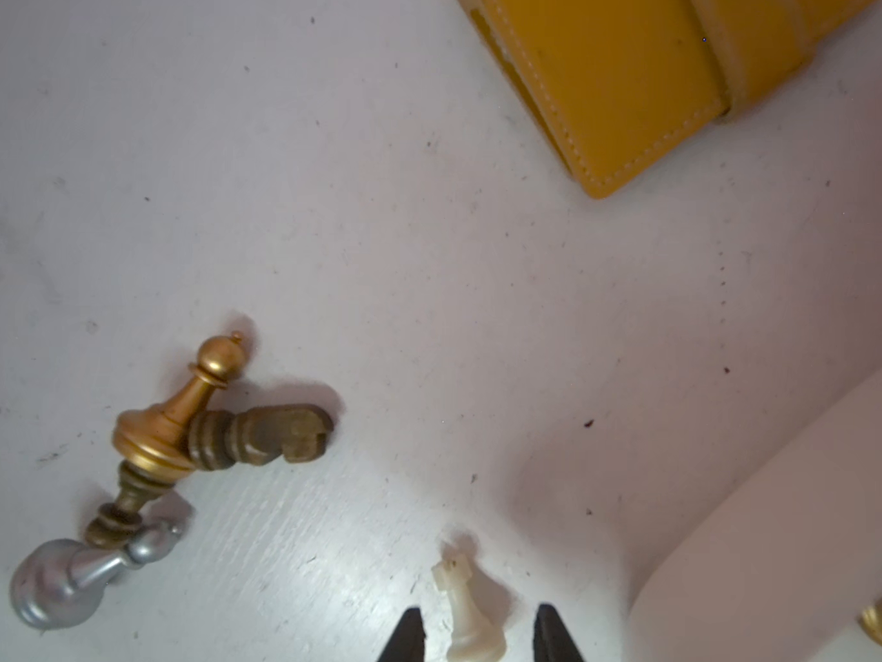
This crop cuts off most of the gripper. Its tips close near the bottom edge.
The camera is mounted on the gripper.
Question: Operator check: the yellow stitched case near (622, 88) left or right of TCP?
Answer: Right

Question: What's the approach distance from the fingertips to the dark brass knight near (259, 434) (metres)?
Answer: 0.044 metres

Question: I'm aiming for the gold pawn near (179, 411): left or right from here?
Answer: Left

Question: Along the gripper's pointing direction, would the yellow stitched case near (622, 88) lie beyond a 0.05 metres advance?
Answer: Yes

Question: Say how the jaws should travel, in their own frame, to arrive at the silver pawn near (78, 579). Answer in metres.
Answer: Left by 0.123 metres; down by 0.021 metres; forward by 0.029 metres

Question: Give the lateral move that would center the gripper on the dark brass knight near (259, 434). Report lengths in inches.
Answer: Left by 2.6 inches

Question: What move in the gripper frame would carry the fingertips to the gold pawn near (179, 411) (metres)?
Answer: Left by 0.090 metres; up by 0.024 metres; forward by 0.046 metres

